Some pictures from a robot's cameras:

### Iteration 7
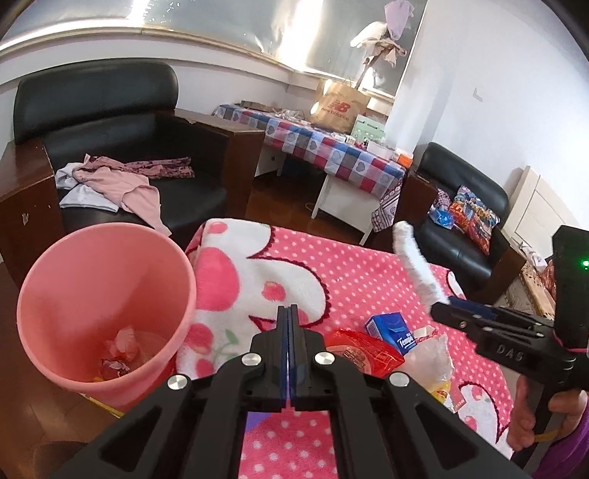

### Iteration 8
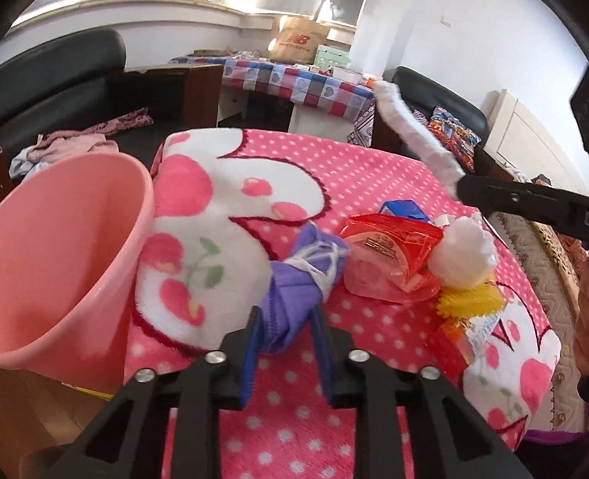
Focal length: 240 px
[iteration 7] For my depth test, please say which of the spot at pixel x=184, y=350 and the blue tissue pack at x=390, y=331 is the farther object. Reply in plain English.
That would be the blue tissue pack at x=390, y=331.
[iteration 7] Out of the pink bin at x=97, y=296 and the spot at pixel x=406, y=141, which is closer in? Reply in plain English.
The pink bin at x=97, y=296.

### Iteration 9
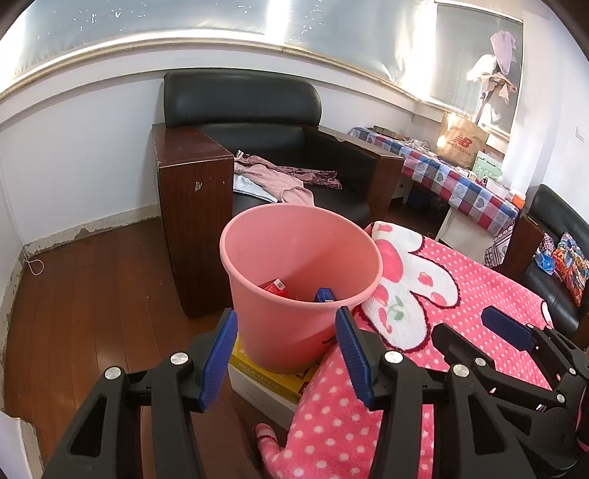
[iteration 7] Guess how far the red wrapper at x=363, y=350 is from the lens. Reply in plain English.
About 23.8 cm from the camera.

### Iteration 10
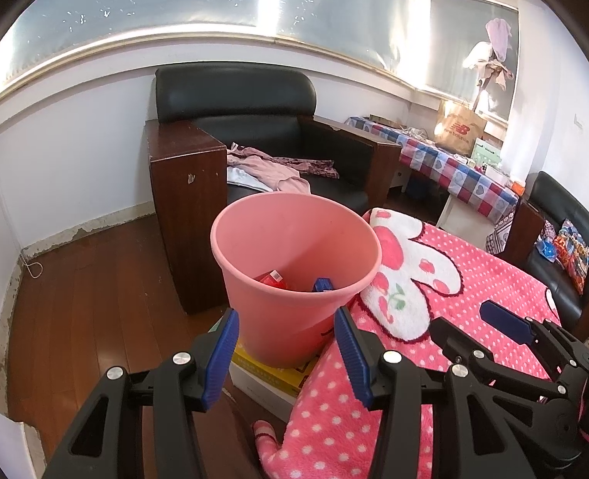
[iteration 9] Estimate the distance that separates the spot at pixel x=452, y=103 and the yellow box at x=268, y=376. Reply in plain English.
It comes to 239.4 cm.
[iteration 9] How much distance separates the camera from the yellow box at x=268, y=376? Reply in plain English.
Estimated at 38.3 cm.
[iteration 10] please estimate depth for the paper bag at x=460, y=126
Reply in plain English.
The camera is 125.7 cm from the paper bag at x=460, y=126.
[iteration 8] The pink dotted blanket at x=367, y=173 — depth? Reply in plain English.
That's 32.1 cm.
